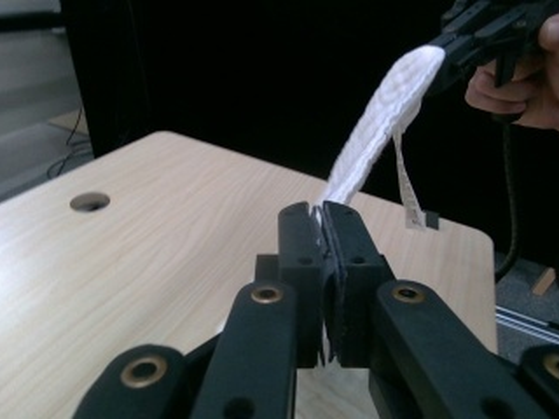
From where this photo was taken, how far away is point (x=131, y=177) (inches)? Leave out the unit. 22.4
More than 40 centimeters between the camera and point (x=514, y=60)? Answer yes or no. No
